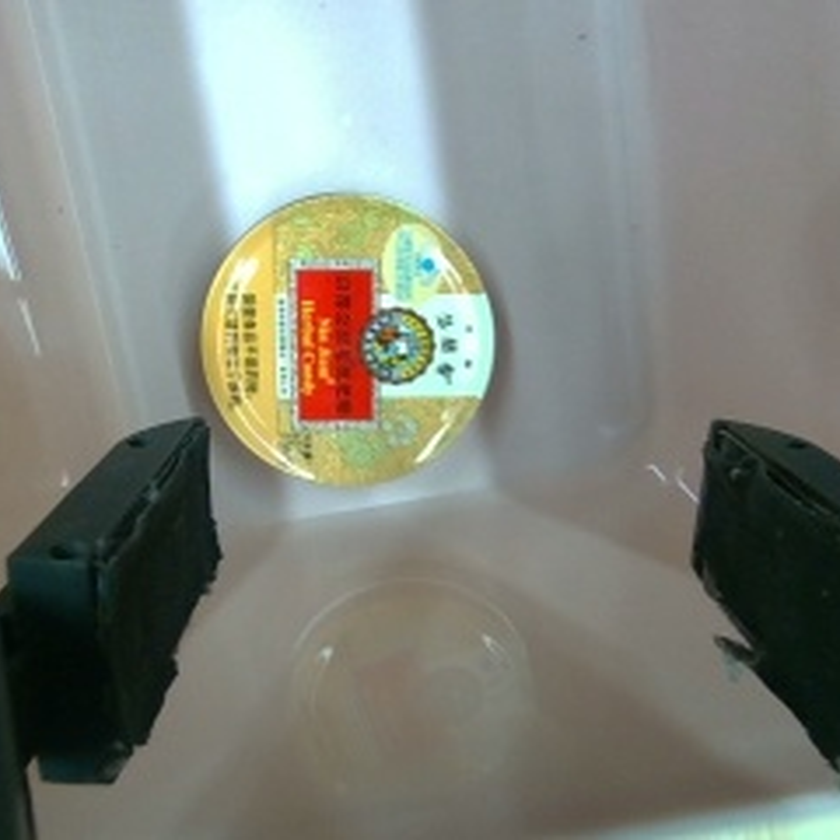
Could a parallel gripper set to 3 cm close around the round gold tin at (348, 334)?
No

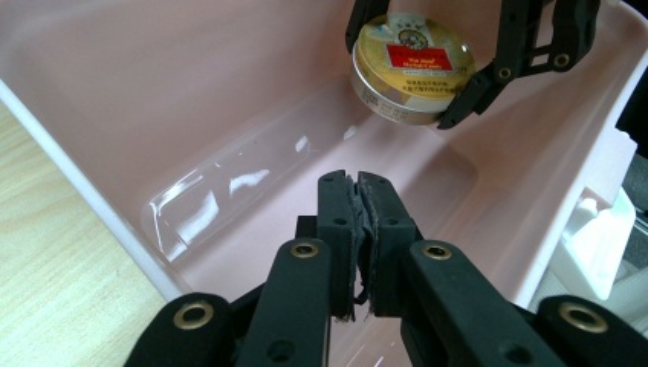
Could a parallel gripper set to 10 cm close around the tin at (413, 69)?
Yes

